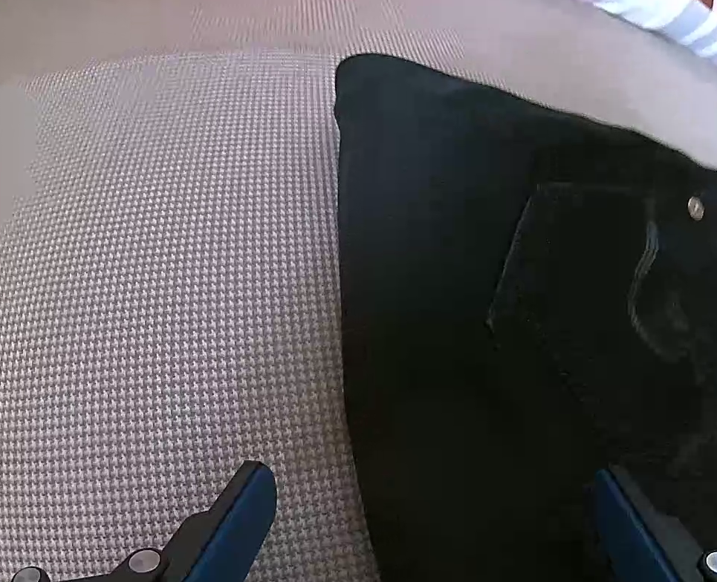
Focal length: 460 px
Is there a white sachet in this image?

no

Does this frame include the folded black pants?

yes

